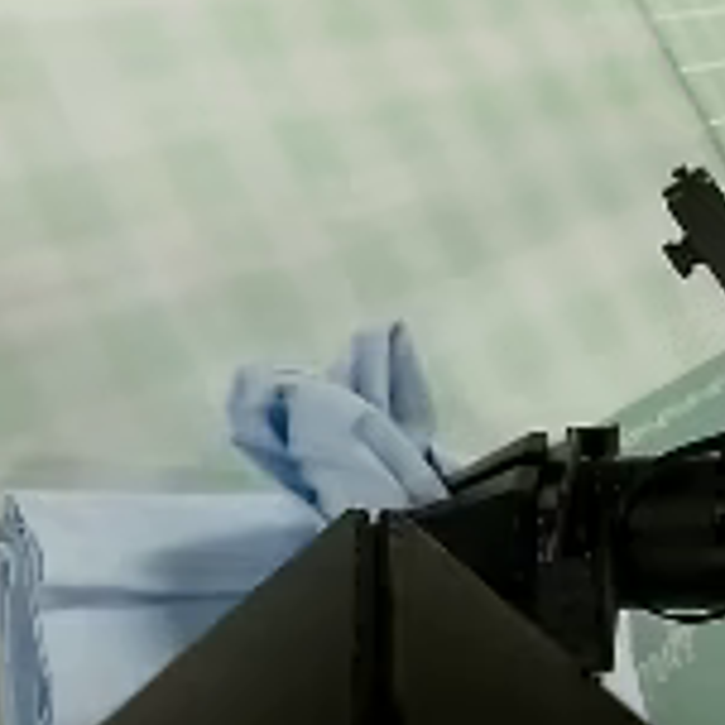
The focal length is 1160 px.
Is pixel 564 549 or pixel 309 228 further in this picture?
pixel 309 228

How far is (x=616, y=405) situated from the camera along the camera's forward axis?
0.699 metres

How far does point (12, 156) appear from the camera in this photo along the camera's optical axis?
20.75 inches

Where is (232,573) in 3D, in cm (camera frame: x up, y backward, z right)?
(-9.3, -51.0, -5.7)

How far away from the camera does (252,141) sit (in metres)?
0.608

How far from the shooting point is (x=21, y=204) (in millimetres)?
522

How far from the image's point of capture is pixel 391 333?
60.4 centimetres

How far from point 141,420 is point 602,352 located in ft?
1.031

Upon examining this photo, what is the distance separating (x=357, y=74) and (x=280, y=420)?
234mm

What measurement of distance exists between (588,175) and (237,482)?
358 millimetres

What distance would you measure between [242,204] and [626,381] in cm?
27.2

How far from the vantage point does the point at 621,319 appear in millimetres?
729

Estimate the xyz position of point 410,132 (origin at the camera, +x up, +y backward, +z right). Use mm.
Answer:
(135, -676, 28)

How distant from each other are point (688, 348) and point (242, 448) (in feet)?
1.169

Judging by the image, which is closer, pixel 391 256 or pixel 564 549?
pixel 564 549

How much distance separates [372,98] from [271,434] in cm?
23.2

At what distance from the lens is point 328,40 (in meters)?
0.662

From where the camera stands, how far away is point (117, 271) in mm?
538

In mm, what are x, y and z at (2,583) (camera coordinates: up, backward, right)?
(-87, -454, -141)

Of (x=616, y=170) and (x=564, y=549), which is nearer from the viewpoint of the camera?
(x=564, y=549)

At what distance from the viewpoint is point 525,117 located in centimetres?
74.3
